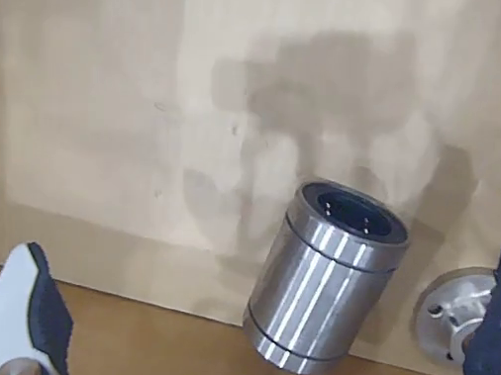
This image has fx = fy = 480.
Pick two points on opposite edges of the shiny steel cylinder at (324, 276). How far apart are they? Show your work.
Real span: about 7.6 cm
Endpoints: (282, 368), (363, 194)
Span in pixels = sqrt((363 - 282)^2 + (368 - 194)^2) = 192 px
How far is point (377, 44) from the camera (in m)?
0.19
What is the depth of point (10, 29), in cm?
20.6
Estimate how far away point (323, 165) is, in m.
0.21
